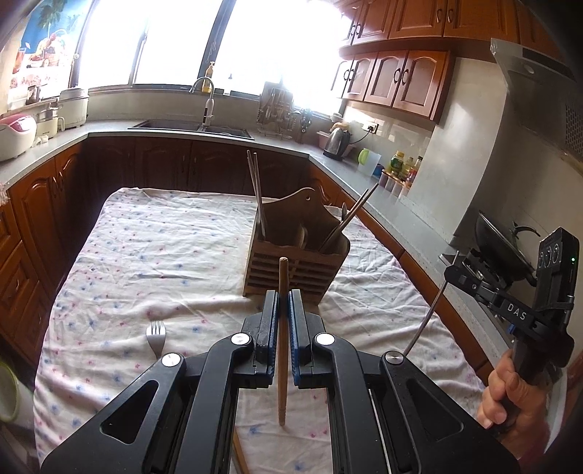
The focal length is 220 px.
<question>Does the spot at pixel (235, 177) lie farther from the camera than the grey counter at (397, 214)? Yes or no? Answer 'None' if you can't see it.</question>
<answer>Yes.</answer>
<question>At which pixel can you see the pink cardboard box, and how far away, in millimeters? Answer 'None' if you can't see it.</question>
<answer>None</answer>
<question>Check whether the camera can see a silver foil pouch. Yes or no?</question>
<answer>No.</answer>
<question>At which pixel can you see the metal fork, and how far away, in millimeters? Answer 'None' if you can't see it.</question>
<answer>(155, 337), 247 millimeters</answer>
